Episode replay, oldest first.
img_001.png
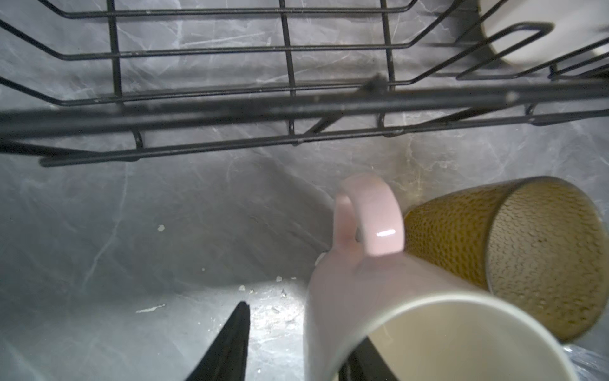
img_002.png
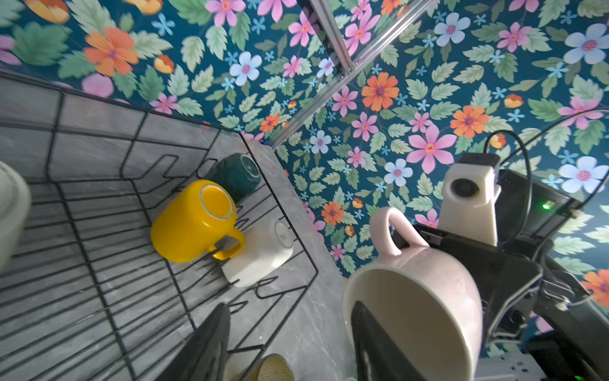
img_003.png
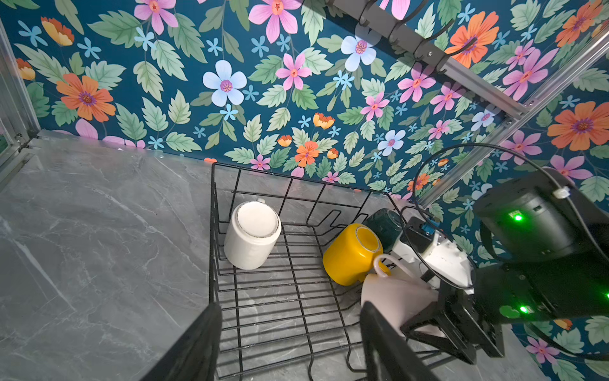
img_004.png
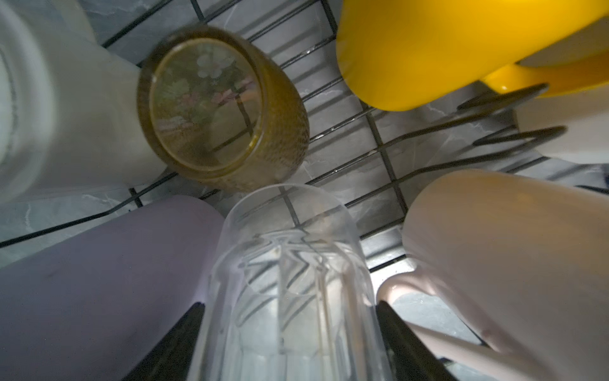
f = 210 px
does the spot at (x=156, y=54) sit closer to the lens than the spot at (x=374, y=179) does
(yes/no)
Yes
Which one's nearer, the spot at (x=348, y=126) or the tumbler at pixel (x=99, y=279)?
The tumbler at pixel (x=99, y=279)
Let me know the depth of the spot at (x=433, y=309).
~18.1 cm
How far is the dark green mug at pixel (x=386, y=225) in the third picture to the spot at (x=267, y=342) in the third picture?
~29.8 cm
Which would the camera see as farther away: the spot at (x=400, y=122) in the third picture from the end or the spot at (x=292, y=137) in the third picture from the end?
The spot at (x=292, y=137) in the third picture from the end
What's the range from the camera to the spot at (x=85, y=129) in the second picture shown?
~33.5 cm
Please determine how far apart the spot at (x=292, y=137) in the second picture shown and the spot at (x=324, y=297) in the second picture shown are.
~60.5 cm
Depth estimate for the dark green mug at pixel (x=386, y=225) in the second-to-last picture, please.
~43.9 cm
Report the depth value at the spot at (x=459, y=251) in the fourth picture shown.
~9.9 cm
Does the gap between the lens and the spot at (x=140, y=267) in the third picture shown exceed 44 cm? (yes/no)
No
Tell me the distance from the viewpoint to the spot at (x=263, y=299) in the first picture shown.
~15.4 cm
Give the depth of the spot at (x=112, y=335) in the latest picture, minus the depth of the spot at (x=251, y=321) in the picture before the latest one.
-26.0 cm
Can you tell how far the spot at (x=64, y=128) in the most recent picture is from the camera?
~8.9 cm
